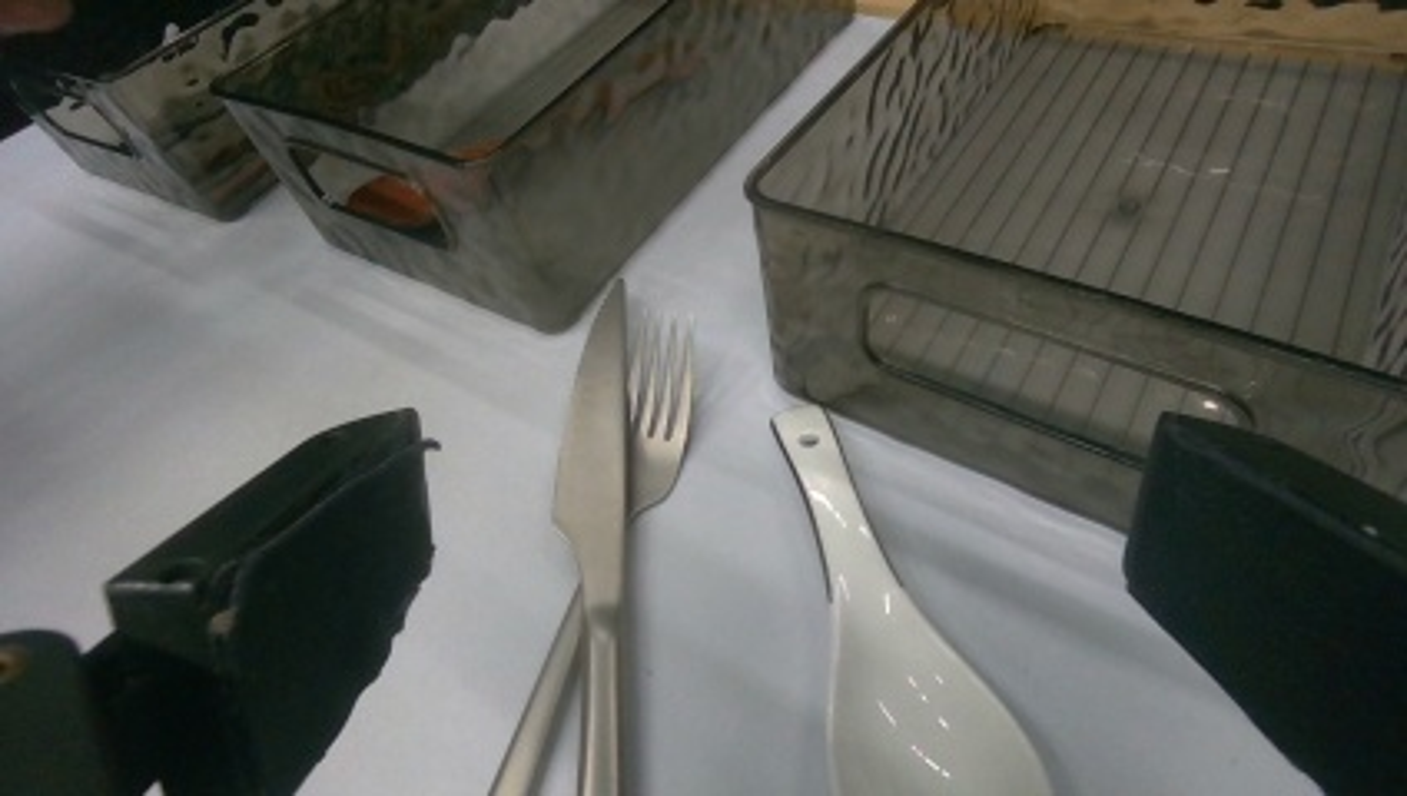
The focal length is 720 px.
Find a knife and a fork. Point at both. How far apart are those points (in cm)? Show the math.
Knife: at (592, 479), depth: about 21.4 cm
Fork: at (662, 353), depth: about 25.5 cm
Offset across the image: about 4.4 cm
Depth offset = 25.5 - 21.4 = 4.1 cm
Total distance = sqrt(offset across the image^2 + depth offset^2) = sqrt(4.4^2 + 4.1^2) = 6.0 cm
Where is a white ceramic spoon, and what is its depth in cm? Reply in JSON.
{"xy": [924, 731], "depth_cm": 15.9}
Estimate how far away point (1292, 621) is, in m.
0.07
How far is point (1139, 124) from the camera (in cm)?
28.7
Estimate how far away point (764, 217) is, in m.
0.18
